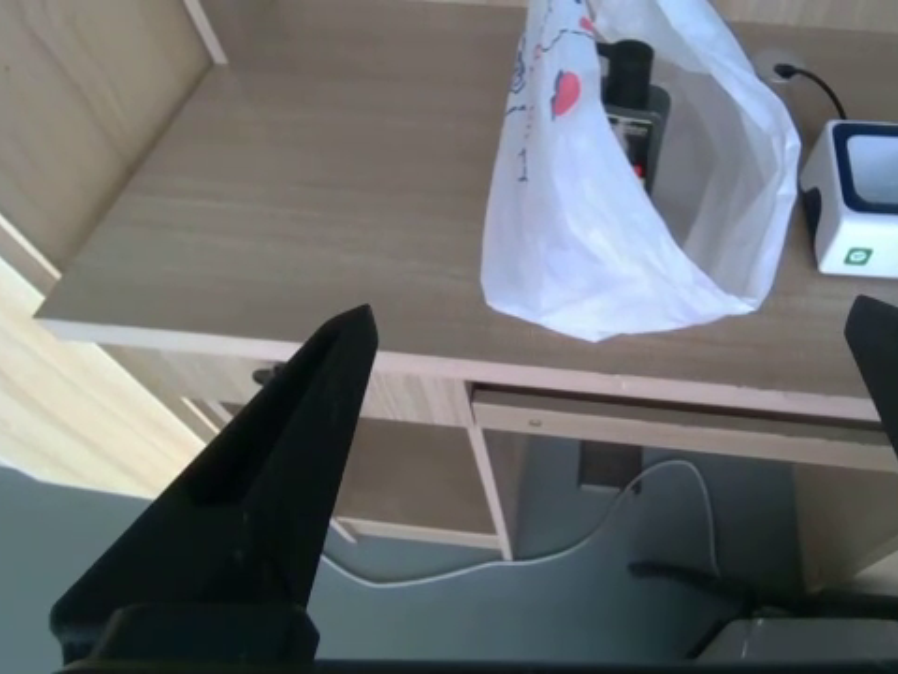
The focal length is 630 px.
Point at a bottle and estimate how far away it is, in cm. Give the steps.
Position in the image: (637, 102)
Endpoints: (617, 43), (656, 161)
Apparent size = √((656 − 617)² + (161 − 43)²) = 124 px
True size ≈ 8.7 cm
Distance from the camera = focal length × true size / apparent size = 630 × 8.7 / 124 = 44.2 cm
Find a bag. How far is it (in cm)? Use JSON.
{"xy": [608, 264], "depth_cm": 35.3}
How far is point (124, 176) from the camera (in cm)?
54.9
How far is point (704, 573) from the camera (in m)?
1.008
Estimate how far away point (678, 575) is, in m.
1.005
